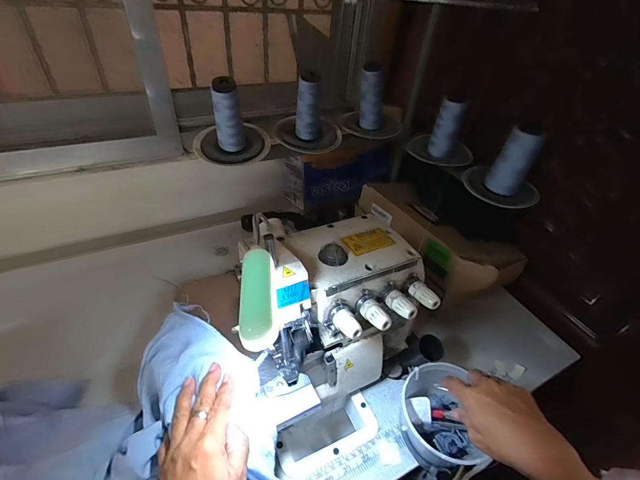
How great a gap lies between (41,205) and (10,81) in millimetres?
253

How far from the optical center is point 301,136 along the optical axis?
0.577 m

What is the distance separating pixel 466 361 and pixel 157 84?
71.5 cm

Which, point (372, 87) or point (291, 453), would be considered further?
point (372, 87)

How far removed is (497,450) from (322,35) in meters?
0.937

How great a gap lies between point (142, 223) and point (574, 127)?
2.671 feet

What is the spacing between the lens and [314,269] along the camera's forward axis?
0.374 m

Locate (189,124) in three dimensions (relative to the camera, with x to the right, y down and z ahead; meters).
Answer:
(-0.267, -0.236, 0.675)

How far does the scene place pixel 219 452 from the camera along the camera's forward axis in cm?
28.8

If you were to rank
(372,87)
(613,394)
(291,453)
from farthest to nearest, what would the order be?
(613,394)
(372,87)
(291,453)

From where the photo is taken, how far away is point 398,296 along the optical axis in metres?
0.375

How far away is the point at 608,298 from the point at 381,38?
74.1cm

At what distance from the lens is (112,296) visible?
0.674m

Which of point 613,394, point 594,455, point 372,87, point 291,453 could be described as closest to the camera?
point 291,453

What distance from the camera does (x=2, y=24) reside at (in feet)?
1.982

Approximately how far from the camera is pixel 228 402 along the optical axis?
1.115 ft

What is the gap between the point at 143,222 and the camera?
2.393ft

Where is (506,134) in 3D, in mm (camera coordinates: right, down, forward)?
(281, -159, 498)

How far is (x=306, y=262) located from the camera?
1.258ft

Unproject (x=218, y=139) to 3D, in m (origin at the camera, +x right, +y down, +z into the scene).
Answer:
(-0.162, -0.160, 0.525)

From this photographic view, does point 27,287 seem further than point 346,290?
Yes

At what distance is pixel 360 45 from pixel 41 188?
28.44 inches

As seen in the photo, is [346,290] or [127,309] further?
[127,309]
